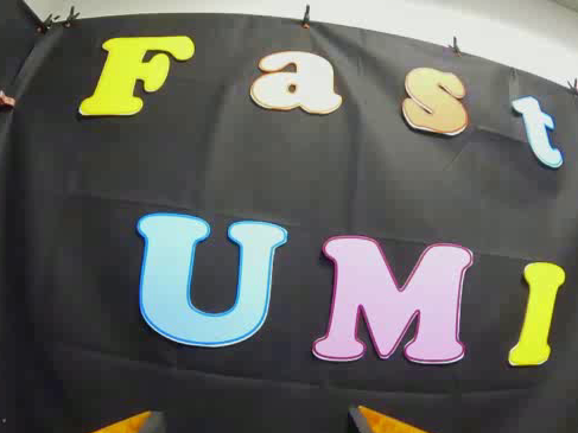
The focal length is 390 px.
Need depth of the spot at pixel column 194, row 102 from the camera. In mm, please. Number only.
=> 1008
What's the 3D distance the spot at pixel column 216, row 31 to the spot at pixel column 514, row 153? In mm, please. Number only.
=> 1021
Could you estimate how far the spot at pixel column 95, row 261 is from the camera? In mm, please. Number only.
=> 846
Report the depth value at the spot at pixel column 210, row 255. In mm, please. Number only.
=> 869
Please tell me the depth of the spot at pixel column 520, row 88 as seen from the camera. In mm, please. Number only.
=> 1144
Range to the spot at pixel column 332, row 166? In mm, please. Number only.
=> 967
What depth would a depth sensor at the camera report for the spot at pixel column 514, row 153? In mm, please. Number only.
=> 1041
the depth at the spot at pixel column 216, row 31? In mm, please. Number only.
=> 1111
